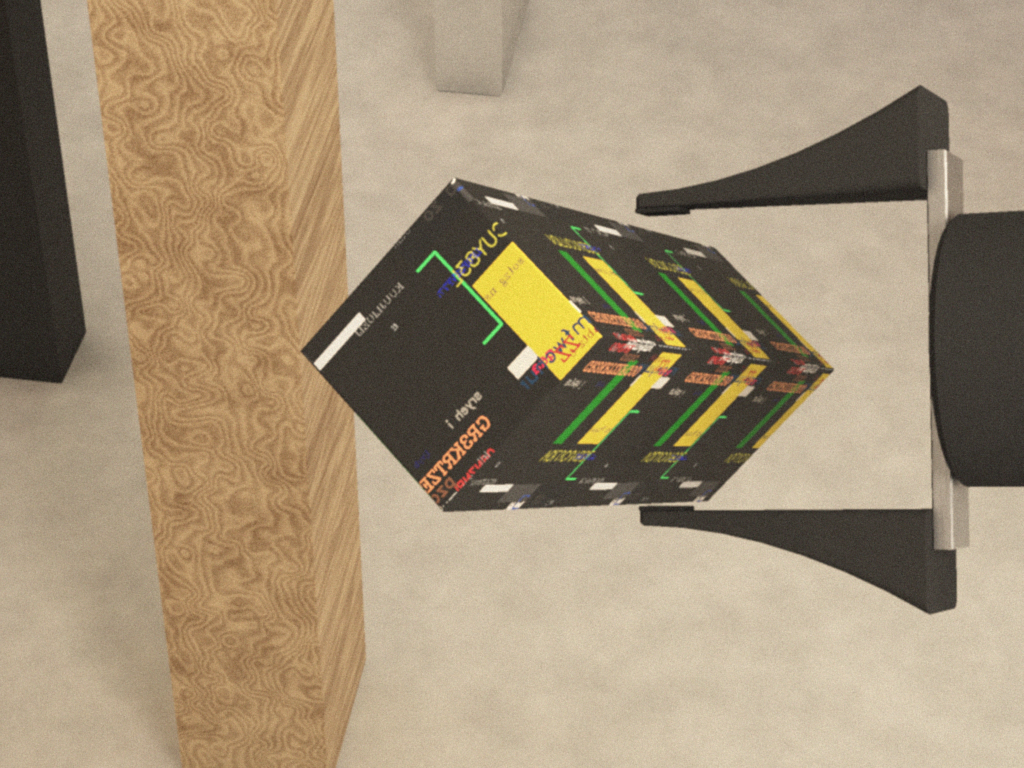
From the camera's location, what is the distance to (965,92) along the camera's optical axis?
9.352 ft

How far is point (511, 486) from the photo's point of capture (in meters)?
0.67

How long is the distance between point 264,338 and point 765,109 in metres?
1.24

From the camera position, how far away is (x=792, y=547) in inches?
27.90

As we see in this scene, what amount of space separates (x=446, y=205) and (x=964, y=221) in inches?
6.00

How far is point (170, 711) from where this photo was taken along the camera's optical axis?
2085mm

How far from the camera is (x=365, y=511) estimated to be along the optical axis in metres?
2.28

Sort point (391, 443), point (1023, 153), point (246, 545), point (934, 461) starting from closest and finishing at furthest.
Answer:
point (391, 443), point (934, 461), point (246, 545), point (1023, 153)

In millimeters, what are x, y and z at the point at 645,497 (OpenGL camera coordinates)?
(43, -37, -784)

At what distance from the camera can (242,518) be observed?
1.82 m

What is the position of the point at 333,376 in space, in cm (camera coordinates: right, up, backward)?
(-4.9, 0.2, -65.7)

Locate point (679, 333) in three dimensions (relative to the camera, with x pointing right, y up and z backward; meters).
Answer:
(0.048, 0.015, -0.697)

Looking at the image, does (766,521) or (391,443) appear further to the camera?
(766,521)

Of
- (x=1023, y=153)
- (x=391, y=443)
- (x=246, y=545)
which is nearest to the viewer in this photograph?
(x=391, y=443)

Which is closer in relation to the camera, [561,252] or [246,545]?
[561,252]

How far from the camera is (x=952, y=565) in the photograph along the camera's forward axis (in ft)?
2.35

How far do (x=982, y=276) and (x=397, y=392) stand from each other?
16.5 cm

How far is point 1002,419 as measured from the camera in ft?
2.18

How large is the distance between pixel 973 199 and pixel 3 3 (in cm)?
111.3

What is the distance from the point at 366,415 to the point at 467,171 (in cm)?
208.2

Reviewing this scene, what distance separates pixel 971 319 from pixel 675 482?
0.524 ft

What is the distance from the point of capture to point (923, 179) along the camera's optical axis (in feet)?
2.28
